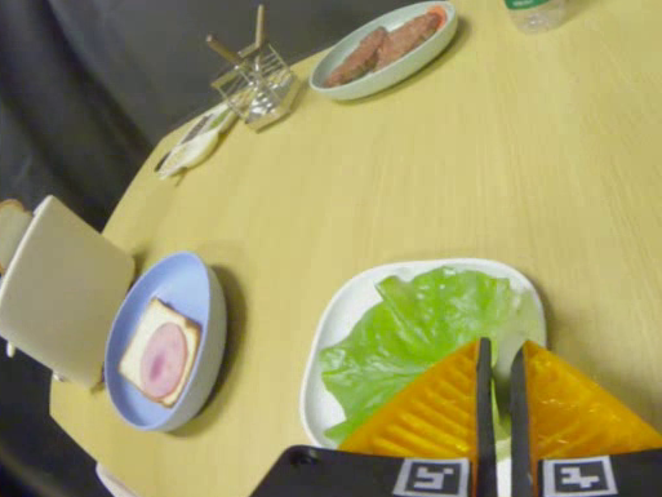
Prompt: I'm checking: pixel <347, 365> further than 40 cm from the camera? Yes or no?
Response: No

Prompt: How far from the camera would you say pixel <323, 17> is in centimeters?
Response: 75.4

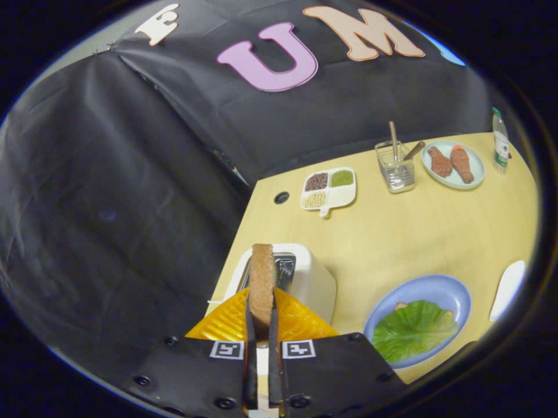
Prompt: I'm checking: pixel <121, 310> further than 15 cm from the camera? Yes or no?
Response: Yes

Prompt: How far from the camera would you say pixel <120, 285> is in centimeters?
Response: 35.9

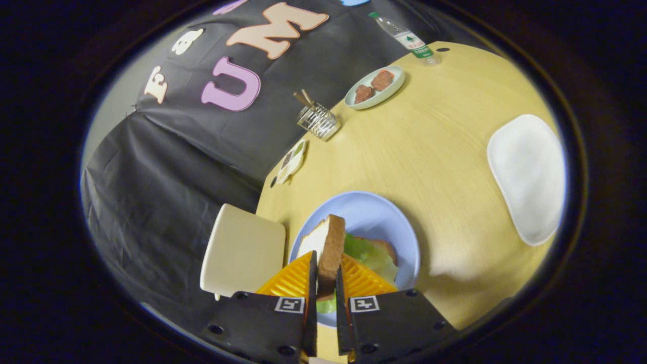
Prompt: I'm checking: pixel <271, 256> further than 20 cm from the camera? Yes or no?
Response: Yes

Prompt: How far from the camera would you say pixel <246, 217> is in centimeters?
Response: 30.1

